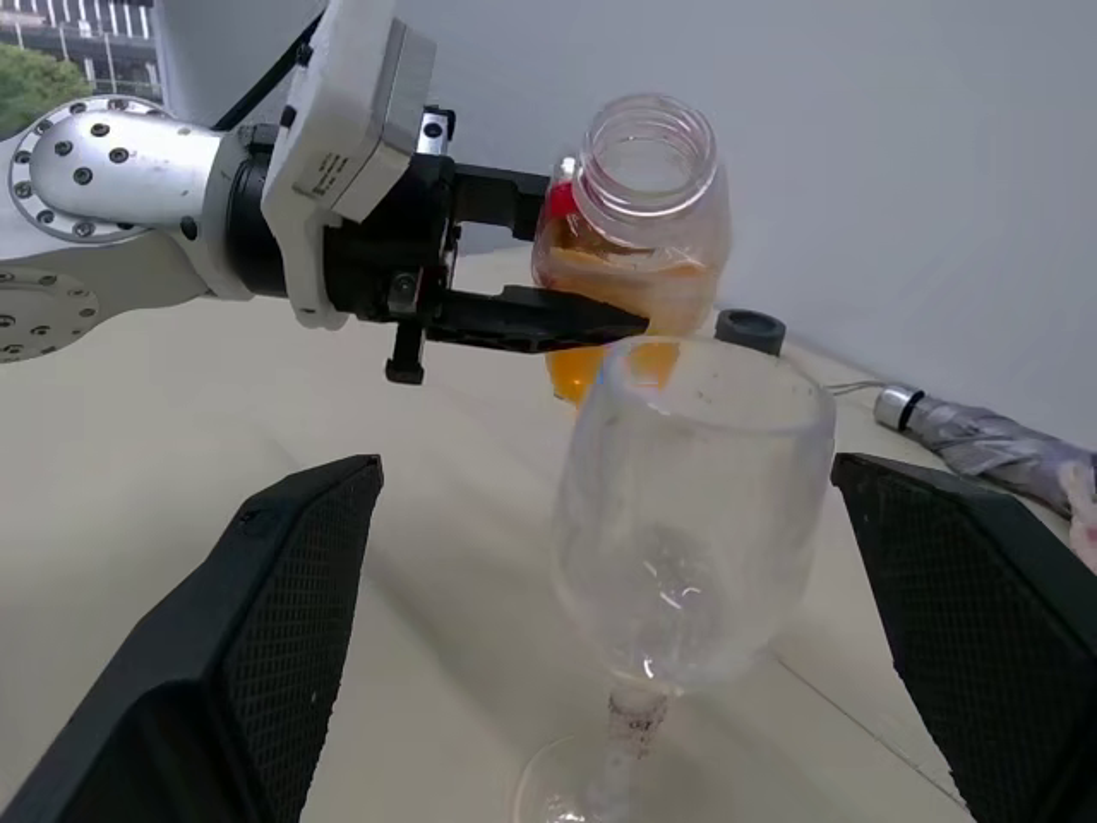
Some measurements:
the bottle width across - 0.064m
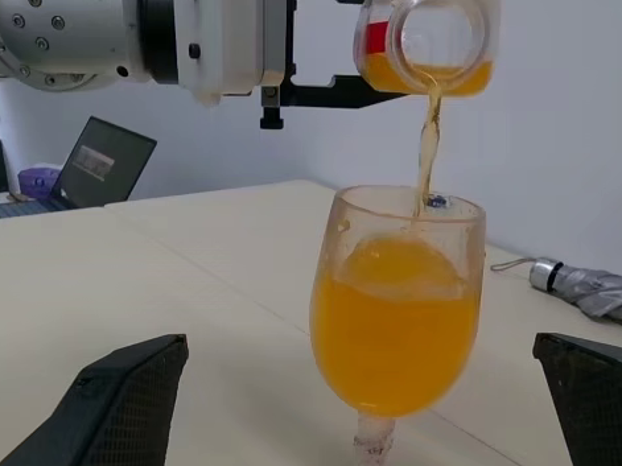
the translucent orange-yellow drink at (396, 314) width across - 0.071m
